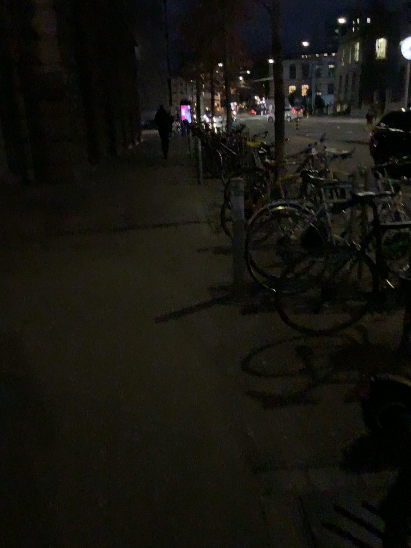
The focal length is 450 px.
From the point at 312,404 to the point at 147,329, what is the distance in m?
1.29

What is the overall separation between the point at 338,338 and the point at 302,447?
1102mm

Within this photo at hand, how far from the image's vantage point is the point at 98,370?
2.65 m

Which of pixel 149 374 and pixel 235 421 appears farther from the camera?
pixel 149 374

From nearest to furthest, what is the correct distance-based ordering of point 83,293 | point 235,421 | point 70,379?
point 235,421
point 70,379
point 83,293

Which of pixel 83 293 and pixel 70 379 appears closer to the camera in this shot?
pixel 70 379

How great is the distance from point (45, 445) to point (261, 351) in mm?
1366

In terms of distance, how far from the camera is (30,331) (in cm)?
314

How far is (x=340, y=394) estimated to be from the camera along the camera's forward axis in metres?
2.38

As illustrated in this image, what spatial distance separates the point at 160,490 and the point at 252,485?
37 cm

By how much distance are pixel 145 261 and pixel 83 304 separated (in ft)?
3.67

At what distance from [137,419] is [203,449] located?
1.28 ft

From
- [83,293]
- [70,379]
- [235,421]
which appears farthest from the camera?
[83,293]

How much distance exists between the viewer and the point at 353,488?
5.90 feet

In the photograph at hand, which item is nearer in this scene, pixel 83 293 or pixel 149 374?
pixel 149 374

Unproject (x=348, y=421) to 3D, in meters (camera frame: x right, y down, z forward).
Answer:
(0.69, 0.74, 2.17)

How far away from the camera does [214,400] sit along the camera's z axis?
2.36 m

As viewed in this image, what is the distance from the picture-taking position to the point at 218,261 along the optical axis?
4.56 meters

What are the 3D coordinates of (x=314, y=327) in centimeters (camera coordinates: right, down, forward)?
(75, 41, 310)

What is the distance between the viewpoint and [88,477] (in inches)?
73.5

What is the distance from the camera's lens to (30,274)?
4227mm

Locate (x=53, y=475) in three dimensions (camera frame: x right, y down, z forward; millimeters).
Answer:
(-627, 860, 1880)

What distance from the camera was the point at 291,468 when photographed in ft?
6.25
